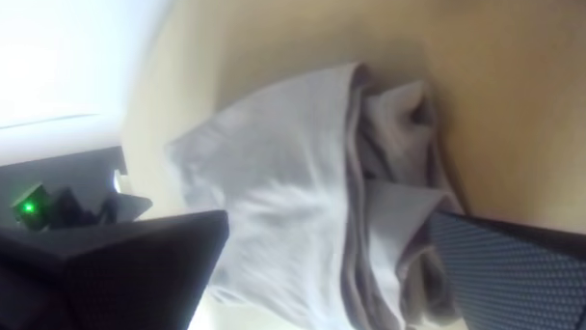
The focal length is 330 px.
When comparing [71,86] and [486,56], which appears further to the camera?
[71,86]

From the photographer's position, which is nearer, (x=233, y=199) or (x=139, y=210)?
(x=233, y=199)

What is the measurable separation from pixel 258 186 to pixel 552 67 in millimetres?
172

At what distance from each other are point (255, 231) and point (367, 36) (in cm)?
15.0

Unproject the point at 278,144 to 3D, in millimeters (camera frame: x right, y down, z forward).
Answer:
(-8, -12, 186)

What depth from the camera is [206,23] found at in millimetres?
363

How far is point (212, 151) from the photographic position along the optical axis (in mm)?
250

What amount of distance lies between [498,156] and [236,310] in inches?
16.65

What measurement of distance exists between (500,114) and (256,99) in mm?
148

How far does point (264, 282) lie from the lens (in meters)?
0.23

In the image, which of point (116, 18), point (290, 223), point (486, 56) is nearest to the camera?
point (486, 56)

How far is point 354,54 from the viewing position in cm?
21.3

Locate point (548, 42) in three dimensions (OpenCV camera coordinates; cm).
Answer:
(12.4, -5.8, 11.8)

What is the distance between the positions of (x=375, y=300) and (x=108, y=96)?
4.020 ft

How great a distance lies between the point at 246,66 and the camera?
31.3 cm

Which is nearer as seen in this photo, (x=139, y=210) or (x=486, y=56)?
(x=486, y=56)

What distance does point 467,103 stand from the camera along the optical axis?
0.16 m

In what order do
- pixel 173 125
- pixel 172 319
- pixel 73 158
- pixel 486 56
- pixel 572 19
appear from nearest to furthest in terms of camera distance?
1. pixel 172 319
2. pixel 572 19
3. pixel 486 56
4. pixel 173 125
5. pixel 73 158

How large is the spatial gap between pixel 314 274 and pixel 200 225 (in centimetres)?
9.7

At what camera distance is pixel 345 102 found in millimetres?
160

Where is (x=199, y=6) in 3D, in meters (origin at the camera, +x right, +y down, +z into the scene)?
(-0.125, -0.197, 0.375)

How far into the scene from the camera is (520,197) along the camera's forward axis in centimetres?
14.6

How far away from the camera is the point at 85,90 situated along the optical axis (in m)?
0.96
